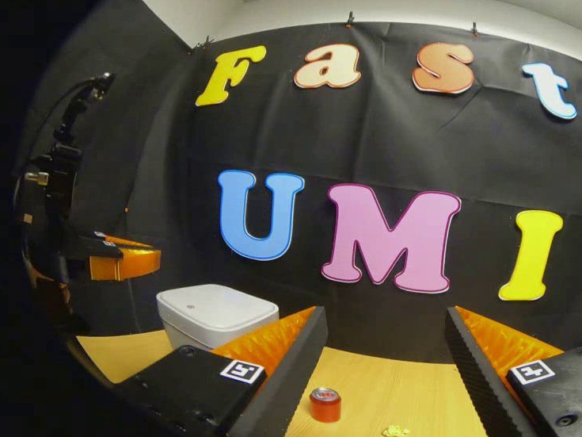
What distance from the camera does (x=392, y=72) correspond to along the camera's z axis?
0.68 meters

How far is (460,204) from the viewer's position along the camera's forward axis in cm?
56.8

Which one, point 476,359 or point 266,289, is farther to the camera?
point 266,289

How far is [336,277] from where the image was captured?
0.74 meters

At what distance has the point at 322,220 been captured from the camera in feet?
2.47

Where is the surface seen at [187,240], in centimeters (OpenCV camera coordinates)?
(-44.8, 10.8, 100.9)

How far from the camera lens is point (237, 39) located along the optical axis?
0.94 metres

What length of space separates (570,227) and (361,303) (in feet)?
2.38

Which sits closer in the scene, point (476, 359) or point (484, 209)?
point (476, 359)

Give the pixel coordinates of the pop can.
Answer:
[326, 405]

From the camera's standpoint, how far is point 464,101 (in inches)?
22.56

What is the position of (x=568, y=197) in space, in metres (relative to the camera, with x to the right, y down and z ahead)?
(0.801, -0.056, 0.408)

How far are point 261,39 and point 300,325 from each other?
123.8 cm

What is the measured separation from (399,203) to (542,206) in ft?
1.46

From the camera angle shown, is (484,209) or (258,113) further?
(258,113)

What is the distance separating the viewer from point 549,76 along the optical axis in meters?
0.42

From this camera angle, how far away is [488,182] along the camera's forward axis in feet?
1.75

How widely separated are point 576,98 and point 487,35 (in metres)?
0.49
